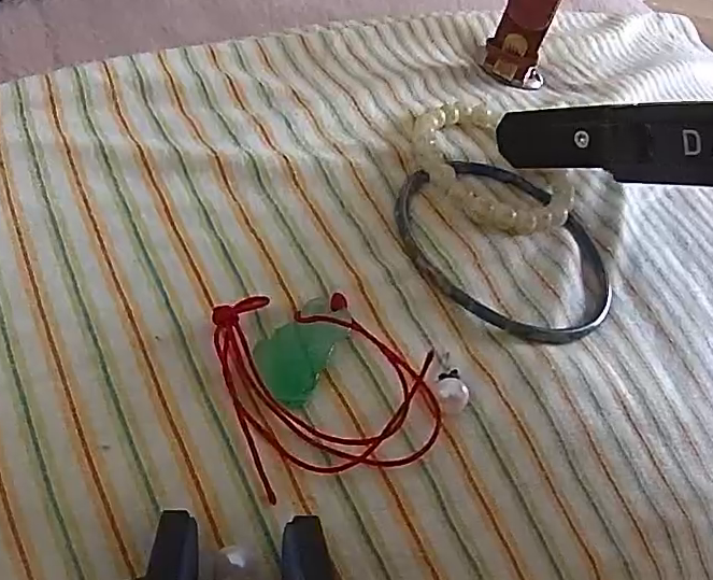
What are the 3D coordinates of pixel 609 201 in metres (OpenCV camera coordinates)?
(0.092, -0.033, 0.227)

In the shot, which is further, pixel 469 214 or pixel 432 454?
pixel 469 214

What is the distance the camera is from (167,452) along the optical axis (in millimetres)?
127

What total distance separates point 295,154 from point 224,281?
0.053m

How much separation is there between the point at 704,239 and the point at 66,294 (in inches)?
8.96

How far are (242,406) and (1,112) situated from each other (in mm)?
116

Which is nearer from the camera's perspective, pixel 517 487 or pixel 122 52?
pixel 517 487

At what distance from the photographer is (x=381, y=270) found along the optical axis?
17.3 centimetres

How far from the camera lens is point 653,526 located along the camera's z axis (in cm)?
15.0

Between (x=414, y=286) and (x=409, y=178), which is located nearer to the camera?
(x=414, y=286)

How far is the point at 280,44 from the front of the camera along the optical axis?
229mm

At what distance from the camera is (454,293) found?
172 mm

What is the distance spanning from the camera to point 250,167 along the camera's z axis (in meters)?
0.182

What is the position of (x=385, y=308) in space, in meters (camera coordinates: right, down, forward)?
(0.007, 0.004, 0.166)

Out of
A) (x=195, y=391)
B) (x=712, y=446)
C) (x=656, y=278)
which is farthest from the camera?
(x=656, y=278)

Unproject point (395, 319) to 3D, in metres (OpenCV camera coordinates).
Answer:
(0.010, 0.007, 0.165)

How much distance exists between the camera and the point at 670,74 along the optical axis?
12.58 inches

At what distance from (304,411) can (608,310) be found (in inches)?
4.01

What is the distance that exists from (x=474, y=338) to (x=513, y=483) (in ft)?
0.129

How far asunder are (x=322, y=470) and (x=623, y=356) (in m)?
0.101

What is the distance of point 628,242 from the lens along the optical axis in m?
0.215

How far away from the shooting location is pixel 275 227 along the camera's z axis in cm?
17.2

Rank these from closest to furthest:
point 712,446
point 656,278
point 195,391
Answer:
point 195,391, point 712,446, point 656,278
